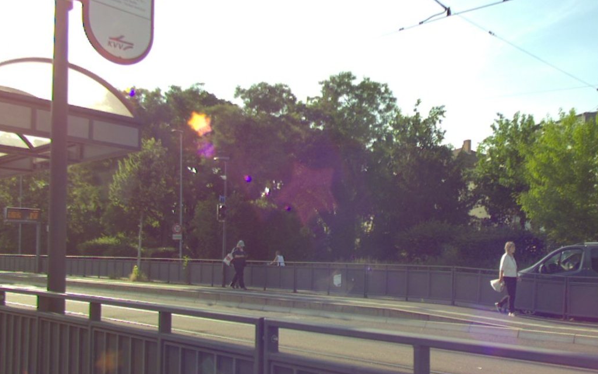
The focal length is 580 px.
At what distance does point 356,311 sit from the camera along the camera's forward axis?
13175mm

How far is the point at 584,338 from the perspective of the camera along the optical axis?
960 cm

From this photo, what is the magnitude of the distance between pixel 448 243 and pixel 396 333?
17889 mm

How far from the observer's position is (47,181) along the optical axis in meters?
3.91

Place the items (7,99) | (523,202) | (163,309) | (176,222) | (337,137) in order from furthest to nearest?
(176,222)
(337,137)
(523,202)
(163,309)
(7,99)

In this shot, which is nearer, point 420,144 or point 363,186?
point 363,186

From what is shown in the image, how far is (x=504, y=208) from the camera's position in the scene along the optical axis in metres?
33.0

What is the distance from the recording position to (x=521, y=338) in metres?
10.3

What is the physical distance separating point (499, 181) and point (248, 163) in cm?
1504

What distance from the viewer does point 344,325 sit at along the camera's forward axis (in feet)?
41.0

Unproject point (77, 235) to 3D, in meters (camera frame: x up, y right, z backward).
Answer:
(-4.40, -20.34, -54.48)

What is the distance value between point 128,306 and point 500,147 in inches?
949

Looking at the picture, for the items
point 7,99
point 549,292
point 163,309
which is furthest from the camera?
point 163,309

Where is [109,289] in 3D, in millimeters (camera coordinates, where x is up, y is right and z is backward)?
(-3576, -6755, -20982)

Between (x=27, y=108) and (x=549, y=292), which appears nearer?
(x=27, y=108)

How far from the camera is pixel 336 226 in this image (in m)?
35.1

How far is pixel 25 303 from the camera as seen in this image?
17728 mm

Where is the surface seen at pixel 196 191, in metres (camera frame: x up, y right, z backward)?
(-0.34, -7.87, -45.54)

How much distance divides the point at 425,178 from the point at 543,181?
9.29 metres

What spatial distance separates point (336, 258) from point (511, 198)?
35.2ft

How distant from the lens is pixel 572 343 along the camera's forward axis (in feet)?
31.8

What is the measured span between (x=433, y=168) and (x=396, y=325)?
23.7 m

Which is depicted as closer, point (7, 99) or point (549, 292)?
point (7, 99)
